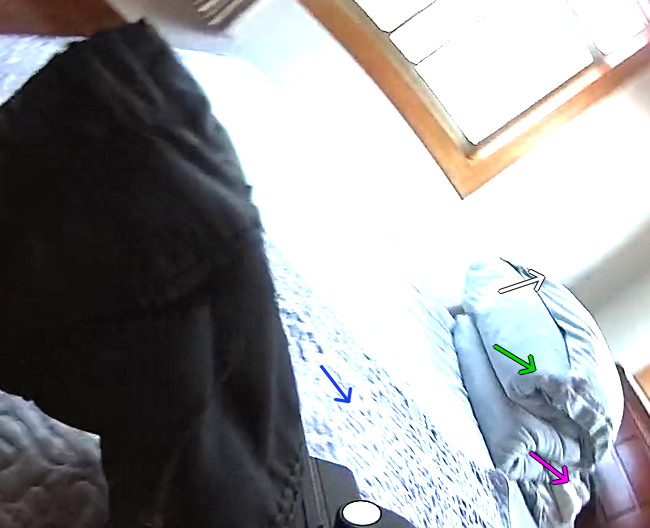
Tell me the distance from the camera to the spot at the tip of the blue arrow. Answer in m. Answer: 0.64
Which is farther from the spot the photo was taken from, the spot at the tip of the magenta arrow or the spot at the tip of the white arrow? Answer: spot at the tip of the white arrow
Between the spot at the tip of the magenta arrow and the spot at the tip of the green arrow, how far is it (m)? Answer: 0.48
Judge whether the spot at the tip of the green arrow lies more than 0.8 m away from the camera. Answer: Yes.
